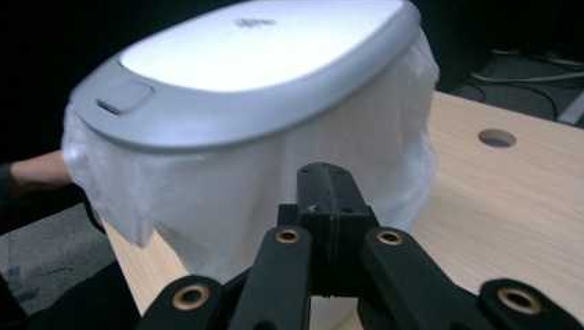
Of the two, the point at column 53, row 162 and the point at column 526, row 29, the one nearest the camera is the point at column 53, row 162.
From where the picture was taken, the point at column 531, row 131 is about 0.46 m away.
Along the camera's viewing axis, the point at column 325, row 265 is 0.08 m out.
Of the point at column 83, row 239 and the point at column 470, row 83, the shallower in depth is the point at column 83, row 239.
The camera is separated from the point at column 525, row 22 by 2.08 m.
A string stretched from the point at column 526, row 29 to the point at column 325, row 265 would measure 2.77 m.
